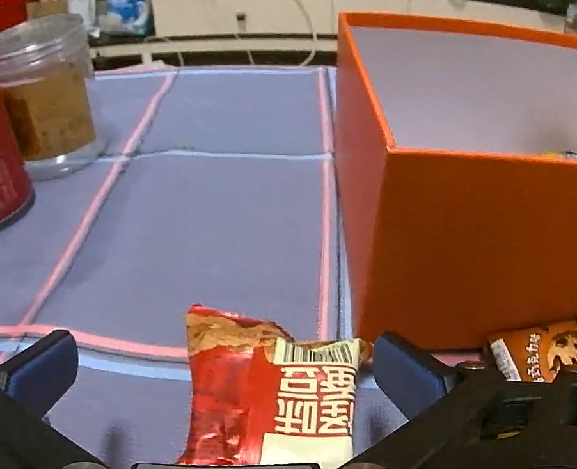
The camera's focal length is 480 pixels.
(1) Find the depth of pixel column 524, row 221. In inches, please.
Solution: around 6.1 in
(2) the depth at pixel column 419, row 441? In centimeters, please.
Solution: around 7.4 cm
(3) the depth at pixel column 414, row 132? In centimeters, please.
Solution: around 32.1 cm
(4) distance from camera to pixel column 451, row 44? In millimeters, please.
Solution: around 278 mm
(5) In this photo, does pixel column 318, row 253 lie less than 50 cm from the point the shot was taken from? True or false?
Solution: true
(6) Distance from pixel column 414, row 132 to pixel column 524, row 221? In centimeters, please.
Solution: around 17.8 cm
